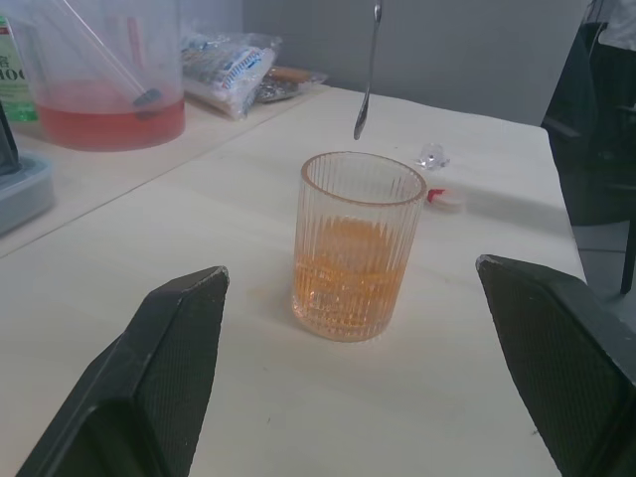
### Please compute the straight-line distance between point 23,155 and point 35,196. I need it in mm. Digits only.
38

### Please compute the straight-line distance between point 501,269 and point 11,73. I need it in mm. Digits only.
580

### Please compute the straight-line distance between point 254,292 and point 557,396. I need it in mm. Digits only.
215

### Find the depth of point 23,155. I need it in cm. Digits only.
30.8

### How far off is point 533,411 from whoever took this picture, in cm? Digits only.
7.8

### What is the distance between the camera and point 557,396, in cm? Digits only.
7.0

